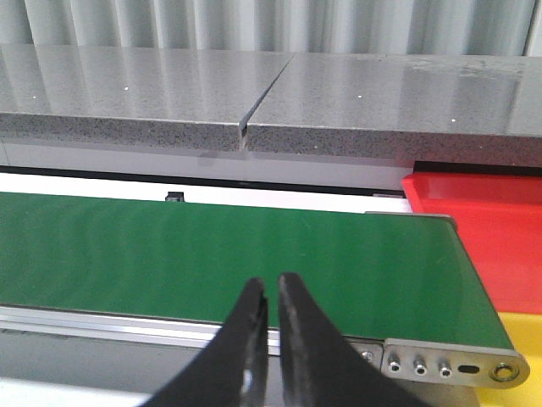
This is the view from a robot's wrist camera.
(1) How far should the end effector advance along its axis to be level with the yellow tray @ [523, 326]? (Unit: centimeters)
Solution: Approx. 16.8 centimeters.
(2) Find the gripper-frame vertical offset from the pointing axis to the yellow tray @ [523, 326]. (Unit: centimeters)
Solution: Move the gripper 13.6 centimeters down.
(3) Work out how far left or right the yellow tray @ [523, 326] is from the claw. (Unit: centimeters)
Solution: Maybe 19.0 centimeters to the right.
